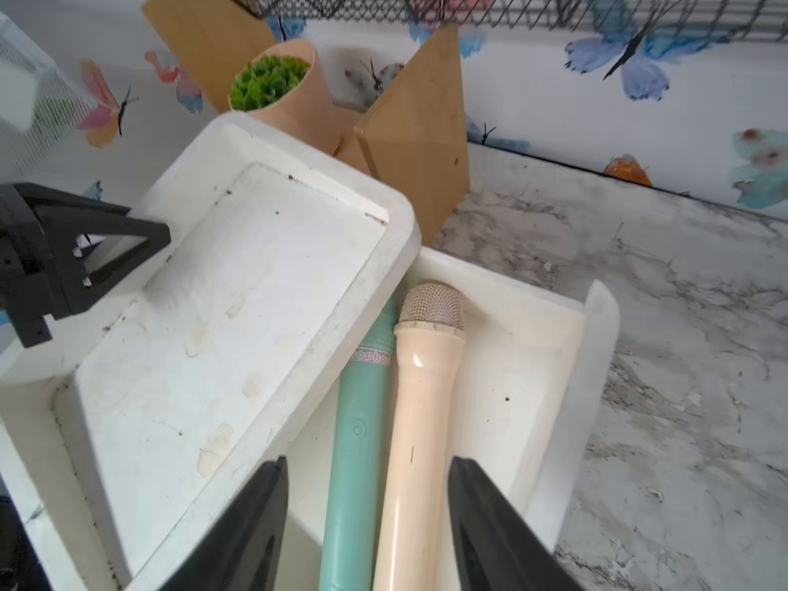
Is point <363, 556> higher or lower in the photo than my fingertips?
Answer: Lower.
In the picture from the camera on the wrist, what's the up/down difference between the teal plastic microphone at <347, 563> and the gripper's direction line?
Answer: Down: 5.0 inches.
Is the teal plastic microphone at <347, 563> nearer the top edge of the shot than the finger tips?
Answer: No.
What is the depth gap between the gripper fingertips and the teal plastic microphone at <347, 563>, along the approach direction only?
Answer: 1.7 inches.
